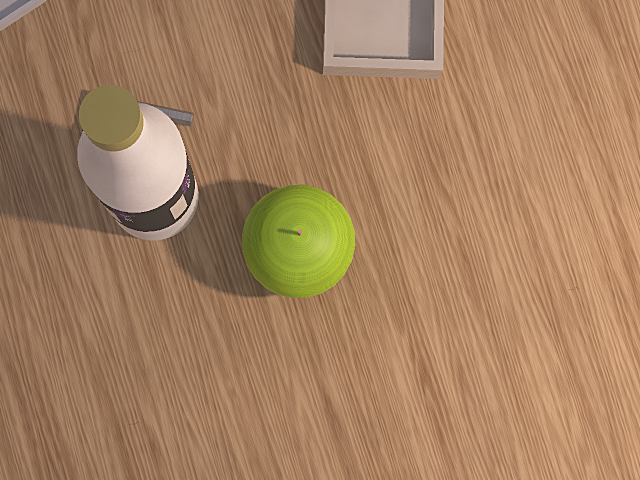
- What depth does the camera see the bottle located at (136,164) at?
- ~67.7 centimeters.
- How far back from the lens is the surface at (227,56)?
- ~86.9 centimeters.
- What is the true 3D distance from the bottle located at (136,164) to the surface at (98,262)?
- ~18.5 centimeters.
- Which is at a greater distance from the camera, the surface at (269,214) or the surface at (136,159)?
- The surface at (269,214).
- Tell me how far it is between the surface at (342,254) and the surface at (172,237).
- ~12.5 centimeters.
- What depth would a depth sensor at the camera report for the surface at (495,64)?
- ~87.5 centimeters.
